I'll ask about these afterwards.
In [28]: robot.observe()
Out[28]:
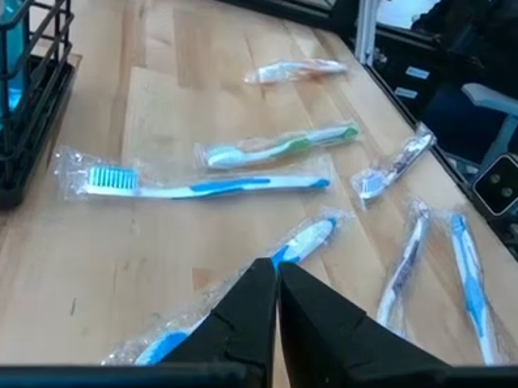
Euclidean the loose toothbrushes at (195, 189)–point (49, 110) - 118 millimetres
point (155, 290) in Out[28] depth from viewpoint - 225 millimetres
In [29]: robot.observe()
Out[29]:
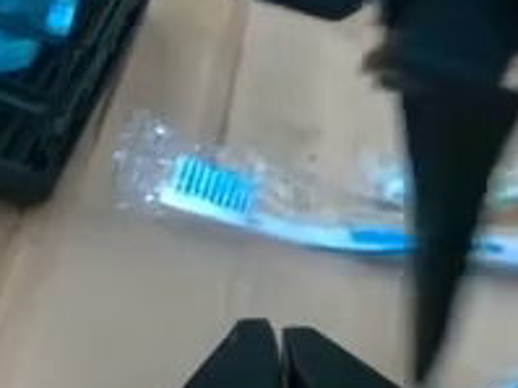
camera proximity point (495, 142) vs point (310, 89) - point (495, 142)
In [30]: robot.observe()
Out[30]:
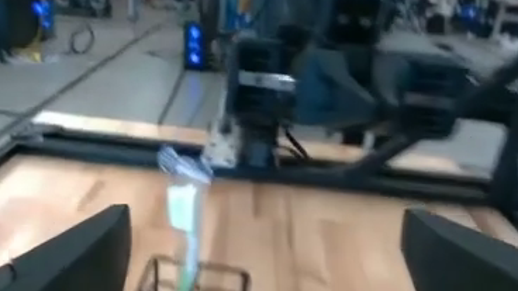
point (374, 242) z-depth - 592 millimetres
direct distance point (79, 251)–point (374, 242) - 555 millimetres
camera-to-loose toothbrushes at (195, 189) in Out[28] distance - 295 millimetres
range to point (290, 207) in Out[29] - 309 millimetres
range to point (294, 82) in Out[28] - 504 millimetres
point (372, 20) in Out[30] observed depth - 372 millimetres
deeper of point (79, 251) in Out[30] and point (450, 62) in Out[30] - point (450, 62) in Out[30]
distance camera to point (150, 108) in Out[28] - 362 millimetres
